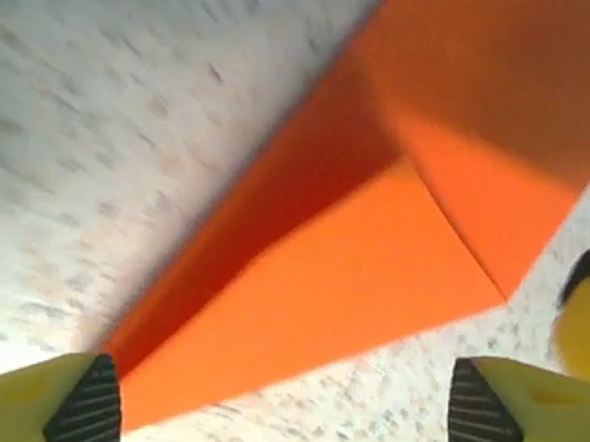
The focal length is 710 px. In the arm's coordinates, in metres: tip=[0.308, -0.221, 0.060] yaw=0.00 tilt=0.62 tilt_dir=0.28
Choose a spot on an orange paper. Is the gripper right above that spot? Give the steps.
Orange paper: pixel (401, 204)
Spot straight below the gripper: (128, 240)
Gap right in the image ≈ 0.067 m
Gap up in the image ≈ -0.007 m (measured in the arm's xy plane; from this camera angle, the point appears above the landing spot)
Image right, in the arm's axes = (cos(yaw), sin(yaw)) = (cos(0.00), sin(0.00)) = (1.000, 0.000)
Image up, in the arm's axes = (-sin(yaw), cos(yaw)) = (0.000, 1.000)
Move = gap right * image right + gap up * image up = 0.067 * (1.000, 0.000) + (-0.007) * (0.000, 1.000) = (0.067, -0.007) m
Target = tip + move = (0.308, -0.221) + (0.067, -0.007) = (0.375, -0.228) m
Distance to move = sqrt(0.067^2 + (-0.007)^2) = 0.067 m
Lined up (within 0.02 m)? 0.067 >= 0.02, so no
